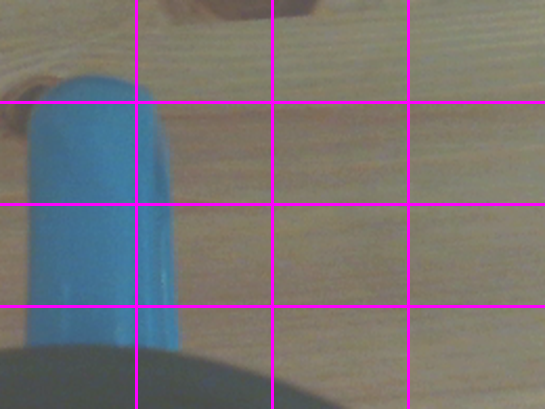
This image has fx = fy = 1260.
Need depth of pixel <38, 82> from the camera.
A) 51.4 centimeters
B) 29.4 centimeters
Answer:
B) 29.4 centimeters
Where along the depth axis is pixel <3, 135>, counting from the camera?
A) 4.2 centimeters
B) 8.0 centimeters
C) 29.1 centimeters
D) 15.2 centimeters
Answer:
C) 29.1 centimeters
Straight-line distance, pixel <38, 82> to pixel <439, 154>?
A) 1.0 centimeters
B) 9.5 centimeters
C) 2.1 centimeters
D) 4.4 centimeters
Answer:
B) 9.5 centimeters
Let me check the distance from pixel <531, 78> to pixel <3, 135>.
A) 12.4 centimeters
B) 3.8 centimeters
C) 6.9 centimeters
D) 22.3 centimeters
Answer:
A) 12.4 centimeters
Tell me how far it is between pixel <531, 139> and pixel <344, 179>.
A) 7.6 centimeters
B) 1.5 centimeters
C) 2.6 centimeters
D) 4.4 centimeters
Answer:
D) 4.4 centimeters
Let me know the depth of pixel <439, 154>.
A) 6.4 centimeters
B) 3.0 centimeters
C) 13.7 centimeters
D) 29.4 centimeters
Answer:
D) 29.4 centimeters
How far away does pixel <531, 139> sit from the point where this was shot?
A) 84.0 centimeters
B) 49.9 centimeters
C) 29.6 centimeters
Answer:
C) 29.6 centimeters
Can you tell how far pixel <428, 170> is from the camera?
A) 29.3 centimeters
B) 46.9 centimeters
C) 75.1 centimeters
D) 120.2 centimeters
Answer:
A) 29.3 centimeters
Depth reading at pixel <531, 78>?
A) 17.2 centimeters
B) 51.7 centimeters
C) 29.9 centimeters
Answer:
C) 29.9 centimeters
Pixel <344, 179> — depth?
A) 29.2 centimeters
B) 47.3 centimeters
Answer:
A) 29.2 centimeters
